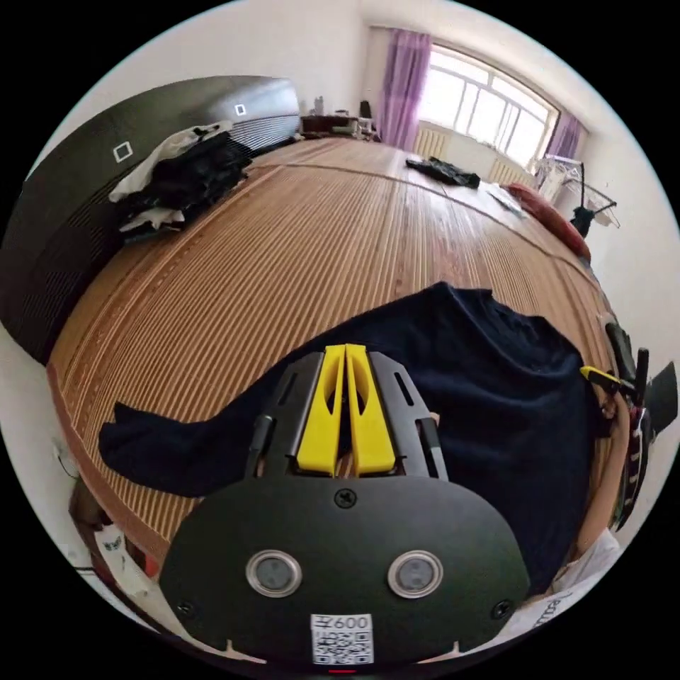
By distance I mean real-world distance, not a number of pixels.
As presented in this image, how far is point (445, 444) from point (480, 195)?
4.224 feet

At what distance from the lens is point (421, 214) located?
505 mm

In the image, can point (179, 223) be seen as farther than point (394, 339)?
Yes

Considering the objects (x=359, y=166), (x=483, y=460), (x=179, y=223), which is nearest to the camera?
(x=483, y=460)

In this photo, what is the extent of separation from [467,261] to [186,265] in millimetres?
679

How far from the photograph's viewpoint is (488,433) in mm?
235

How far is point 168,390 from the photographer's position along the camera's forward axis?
23.4 cm

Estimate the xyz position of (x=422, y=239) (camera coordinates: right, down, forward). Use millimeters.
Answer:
(207, -272, 443)

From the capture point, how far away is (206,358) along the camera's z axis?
0.267m

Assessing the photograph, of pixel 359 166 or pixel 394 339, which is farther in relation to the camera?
pixel 359 166

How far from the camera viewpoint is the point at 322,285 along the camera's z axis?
347mm

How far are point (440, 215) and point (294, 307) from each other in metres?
0.568

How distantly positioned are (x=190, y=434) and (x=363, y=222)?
56.2 cm

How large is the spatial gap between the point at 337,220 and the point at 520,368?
527 millimetres

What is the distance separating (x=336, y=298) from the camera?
337mm

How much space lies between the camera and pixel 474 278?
0.394 metres

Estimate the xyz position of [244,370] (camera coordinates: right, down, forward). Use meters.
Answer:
(-0.139, 0.036, 0.265)

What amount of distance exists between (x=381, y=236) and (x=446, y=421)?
416 mm

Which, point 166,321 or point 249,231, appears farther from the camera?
point 249,231

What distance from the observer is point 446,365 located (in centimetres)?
28.2

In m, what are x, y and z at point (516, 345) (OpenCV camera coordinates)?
(0.355, -0.001, 0.314)

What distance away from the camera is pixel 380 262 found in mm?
388

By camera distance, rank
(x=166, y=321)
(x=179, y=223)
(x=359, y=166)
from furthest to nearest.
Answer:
(x=359, y=166) → (x=179, y=223) → (x=166, y=321)
